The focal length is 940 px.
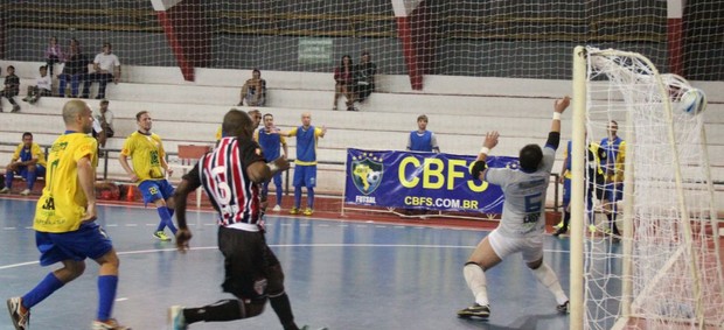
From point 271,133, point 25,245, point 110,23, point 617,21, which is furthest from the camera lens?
point 110,23

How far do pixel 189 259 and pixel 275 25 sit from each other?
1373 centimetres

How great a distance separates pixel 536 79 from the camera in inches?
883

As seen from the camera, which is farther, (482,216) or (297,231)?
(482,216)

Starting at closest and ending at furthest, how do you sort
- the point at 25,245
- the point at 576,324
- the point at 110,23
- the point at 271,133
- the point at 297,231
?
the point at 576,324, the point at 25,245, the point at 297,231, the point at 271,133, the point at 110,23

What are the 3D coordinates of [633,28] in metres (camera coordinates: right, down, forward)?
(6.35, -3.20, 22.02)

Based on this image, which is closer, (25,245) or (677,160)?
(677,160)

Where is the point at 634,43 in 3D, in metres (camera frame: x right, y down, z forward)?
(6.44, -2.87, 22.25)

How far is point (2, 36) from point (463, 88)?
42.0 ft

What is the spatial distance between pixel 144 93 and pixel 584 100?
60.8ft

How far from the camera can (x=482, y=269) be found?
8961 millimetres

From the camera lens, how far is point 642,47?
72.7 feet

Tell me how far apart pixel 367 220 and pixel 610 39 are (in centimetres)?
861

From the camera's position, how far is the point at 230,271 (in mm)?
6730

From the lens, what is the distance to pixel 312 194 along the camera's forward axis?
18.1 m

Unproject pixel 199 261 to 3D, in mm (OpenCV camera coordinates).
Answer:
(-2005, 1193, 11586)

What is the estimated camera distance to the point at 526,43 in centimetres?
2302

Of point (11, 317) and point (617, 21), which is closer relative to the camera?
point (11, 317)

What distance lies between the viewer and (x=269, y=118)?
57.5 feet

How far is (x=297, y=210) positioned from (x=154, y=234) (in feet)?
15.2

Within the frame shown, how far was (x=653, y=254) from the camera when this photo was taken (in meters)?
8.70

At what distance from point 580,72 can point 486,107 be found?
15.2m

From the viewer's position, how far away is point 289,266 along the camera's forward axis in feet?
37.4
